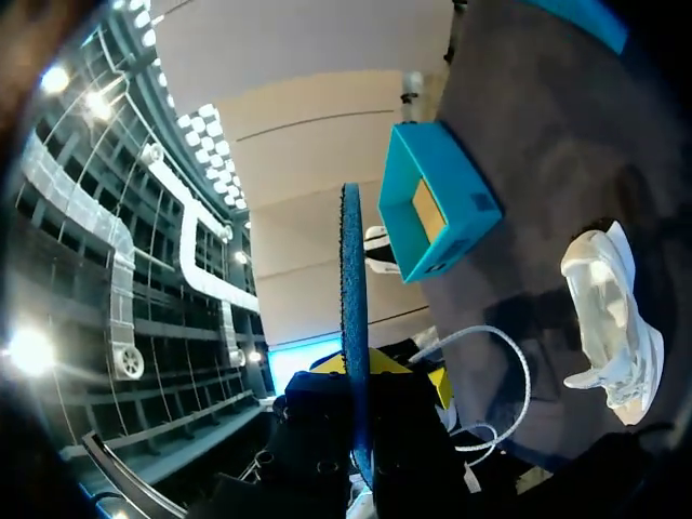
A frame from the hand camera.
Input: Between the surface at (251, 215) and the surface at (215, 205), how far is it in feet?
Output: 16.0
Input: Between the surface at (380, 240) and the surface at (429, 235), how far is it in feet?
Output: 3.5
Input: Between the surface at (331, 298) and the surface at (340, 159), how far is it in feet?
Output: 4.6
